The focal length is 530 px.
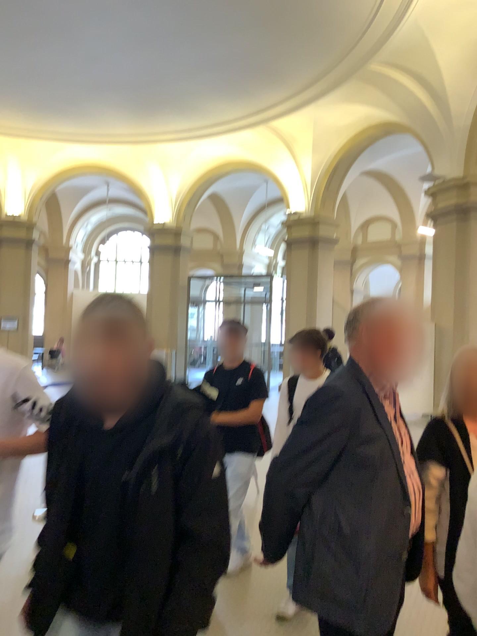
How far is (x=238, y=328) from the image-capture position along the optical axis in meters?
3.54

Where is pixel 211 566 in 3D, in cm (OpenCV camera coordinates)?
(-7, 62, 131)

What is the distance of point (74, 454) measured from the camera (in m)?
1.37

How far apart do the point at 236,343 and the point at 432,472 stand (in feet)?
5.62

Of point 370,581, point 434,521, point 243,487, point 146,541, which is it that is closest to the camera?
point 146,541

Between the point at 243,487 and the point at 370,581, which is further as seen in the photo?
the point at 243,487

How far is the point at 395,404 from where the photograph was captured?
1.72 meters

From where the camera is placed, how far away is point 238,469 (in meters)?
3.47

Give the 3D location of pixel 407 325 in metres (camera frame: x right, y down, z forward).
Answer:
(0.55, 0.03, 1.73)

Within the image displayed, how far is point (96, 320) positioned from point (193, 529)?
59 cm

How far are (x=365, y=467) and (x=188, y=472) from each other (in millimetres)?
563

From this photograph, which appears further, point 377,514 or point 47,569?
point 377,514

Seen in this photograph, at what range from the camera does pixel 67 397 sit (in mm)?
1442

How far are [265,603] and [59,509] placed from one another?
232 cm

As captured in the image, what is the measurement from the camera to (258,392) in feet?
11.4

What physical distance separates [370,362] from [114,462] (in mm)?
848

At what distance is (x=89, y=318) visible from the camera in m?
1.24

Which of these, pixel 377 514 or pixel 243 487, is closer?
pixel 377 514

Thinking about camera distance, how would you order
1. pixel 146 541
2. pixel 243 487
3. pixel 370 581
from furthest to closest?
pixel 243 487, pixel 370 581, pixel 146 541

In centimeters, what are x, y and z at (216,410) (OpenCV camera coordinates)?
(-15, 61, 344)

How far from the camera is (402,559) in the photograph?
159cm

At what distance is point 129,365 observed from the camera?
1284mm

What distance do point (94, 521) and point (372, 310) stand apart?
3.38ft
